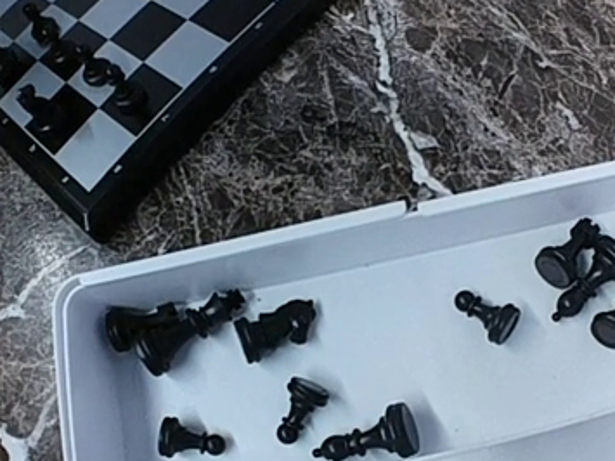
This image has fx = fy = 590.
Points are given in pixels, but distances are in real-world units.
Input: How far off is the point at <326, 96> from the point at <222, 37>? No need to be exact. Write numbers in words.
Output: two inches
Input: Tell which is farther away: the point at <246, 123> or the point at <111, 378>.
Output: the point at <246, 123>
Input: Depth estimate for the point at <326, 96>, please. No need to be exact. Write numbers in words.
Output: eleven inches
Input: Quick one: depth of the point at <222, 37>? No need to be exact. Write numbers in words.
Output: eleven inches
Input: I'd like to know which is nearer the camera: the point at <550, 194> or the point at <142, 80>.
Output: the point at <550, 194>
Input: What distance separates the point at <215, 118> from the camera? No need to be exact. Write numbers in words.
Output: eleven inches
Input: Estimate the real-world distance between the point at <246, 123> and the point at <111, 378>. No need to be exact. Write numbers in words.
Output: five inches
